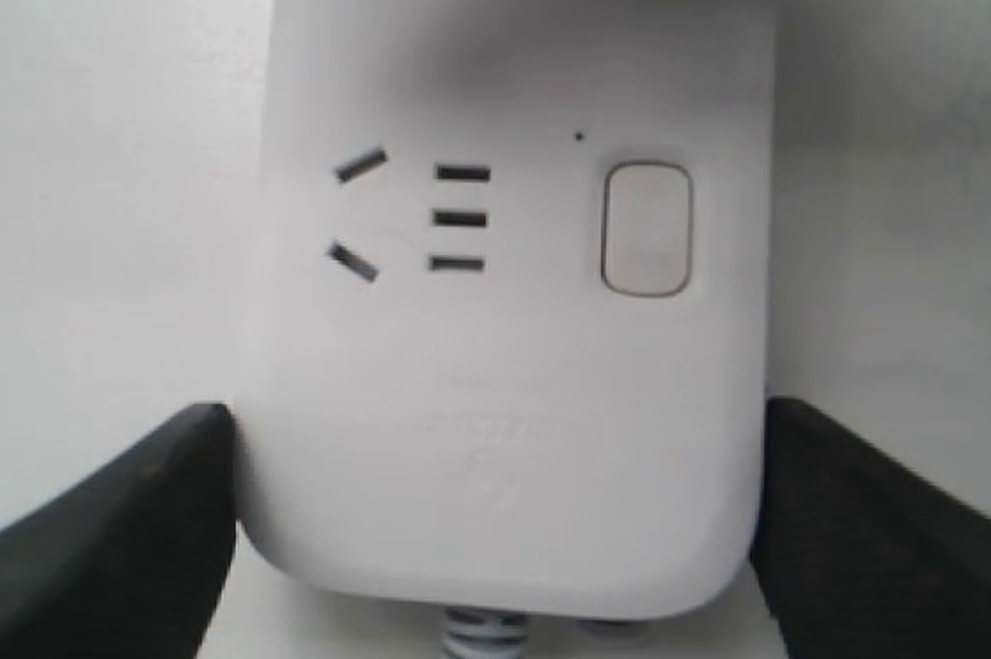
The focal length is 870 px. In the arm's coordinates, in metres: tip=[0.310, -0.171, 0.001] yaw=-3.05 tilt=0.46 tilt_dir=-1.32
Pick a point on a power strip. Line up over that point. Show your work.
Power strip: at (500, 399)
Going straight down, the gripper lands at: (499, 500)
Gap right in the image ≈ 0.000 m
Gap up in the image ≈ 0.014 m
Image right, in the arm's axes = (cos(yaw), sin(yaw)) = (cos(-3.05), sin(-3.05)) = (-0.996, -0.091)
Image up, in the arm's axes = (-sin(yaw), cos(yaw)) = (0.091, -0.996)
Move = gap right × image right + gap up × image up = 0.000 × (-0.996, -0.091) + 0.014 × (0.091, -0.996) = (0.001, -0.014) m
New position = tip + move = (0.310, -0.171) + (0.001, -0.014) = (0.311, -0.185) m
Distance to move = √(0.001² + (-0.014)²) = 0.014 m
Lined up to begin with (within 0.02 m)? 0.014 < 0.02, so yes
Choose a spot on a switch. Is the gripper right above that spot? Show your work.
Switch: at (646, 252)
Going straight down, the gripper lands at: (499, 500)
Gap right in the image ≈ 0.019 m
Gap up in the image ≈ 0.032 m
Image right, in the arm's axes = (cos(yaw), sin(yaw)) = (cos(-3.05), sin(-3.05)) = (-0.996, -0.091)
Image up, in the arm's axes = (-sin(yaw), cos(yaw)) = (0.091, -0.996)
Move = gap right × image right + gap up × image up = 0.019 × (-0.996, -0.091) + 0.032 × (0.091, -0.996) = (-0.016, -0.034) m
New position = tip + move = (0.310, -0.171) + (-0.016, -0.034) = (0.294, -0.205) m
Distance to move = √((-0.016)² + (-0.034)²) = 0.038 m
Lined up (within 0.02 m)? 0.038 ≥ 0.02, so no
